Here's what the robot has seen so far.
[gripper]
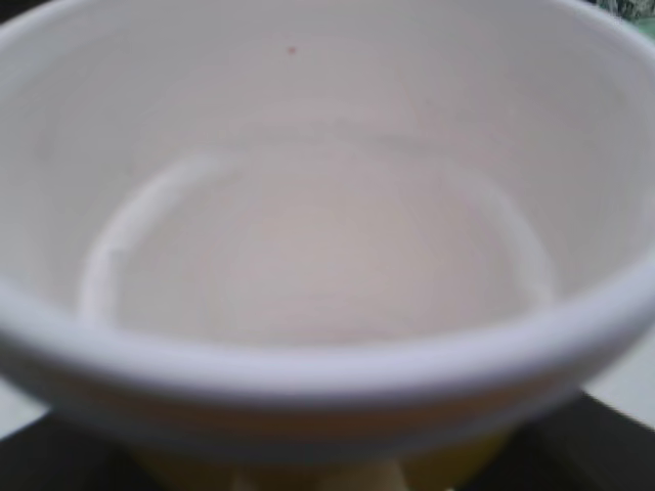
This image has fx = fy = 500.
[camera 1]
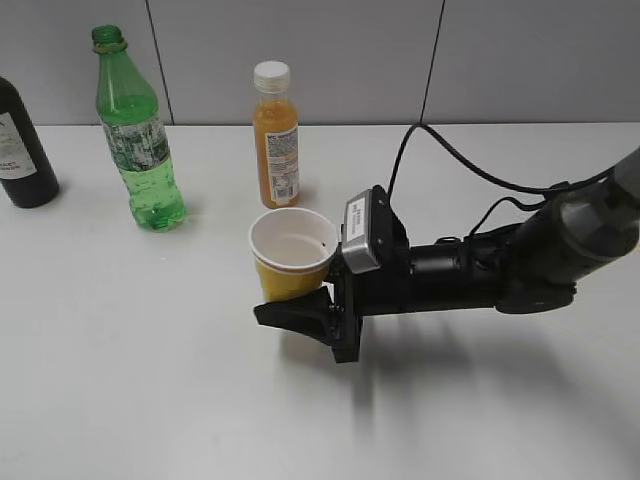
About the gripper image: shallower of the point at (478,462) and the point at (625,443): point at (625,443)
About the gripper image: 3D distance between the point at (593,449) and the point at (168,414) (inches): 2
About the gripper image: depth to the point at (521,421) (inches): 3
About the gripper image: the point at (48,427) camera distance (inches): 3
